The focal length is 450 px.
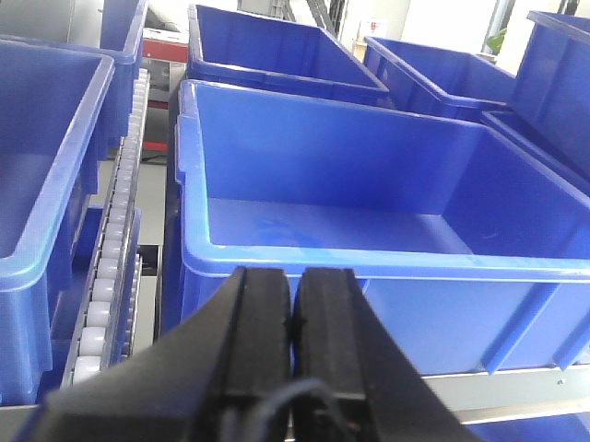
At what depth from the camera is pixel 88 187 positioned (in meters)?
0.605

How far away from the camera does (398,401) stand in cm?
6.7

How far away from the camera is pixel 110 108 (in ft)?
2.384

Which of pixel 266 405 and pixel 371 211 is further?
pixel 371 211

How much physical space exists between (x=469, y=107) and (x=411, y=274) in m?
0.598

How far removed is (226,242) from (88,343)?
0.626 feet

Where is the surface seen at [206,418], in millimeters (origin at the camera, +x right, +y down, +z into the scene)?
(-10, 29, 60)

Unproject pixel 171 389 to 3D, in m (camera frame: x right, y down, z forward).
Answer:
(-0.016, 0.026, 0.063)

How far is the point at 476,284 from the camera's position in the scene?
0.405 meters

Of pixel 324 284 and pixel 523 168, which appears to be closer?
pixel 324 284

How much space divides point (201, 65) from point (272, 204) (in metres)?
0.253

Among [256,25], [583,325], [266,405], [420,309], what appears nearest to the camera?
[266,405]

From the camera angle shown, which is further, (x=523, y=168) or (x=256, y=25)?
(x=256, y=25)

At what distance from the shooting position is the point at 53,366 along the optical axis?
43.0 cm

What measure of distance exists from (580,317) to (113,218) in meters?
0.588

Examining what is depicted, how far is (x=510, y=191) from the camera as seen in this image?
0.641 m

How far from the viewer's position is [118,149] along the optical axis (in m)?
0.810

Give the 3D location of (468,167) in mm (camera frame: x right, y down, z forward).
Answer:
(291, -54, 722)

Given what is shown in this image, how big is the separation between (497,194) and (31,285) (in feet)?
1.967

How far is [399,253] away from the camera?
369mm

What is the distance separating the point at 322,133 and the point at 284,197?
113 millimetres

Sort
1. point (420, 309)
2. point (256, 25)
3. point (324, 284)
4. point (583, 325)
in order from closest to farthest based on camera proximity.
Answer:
point (324, 284) < point (420, 309) < point (583, 325) < point (256, 25)

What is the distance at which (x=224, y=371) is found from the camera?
0.074m
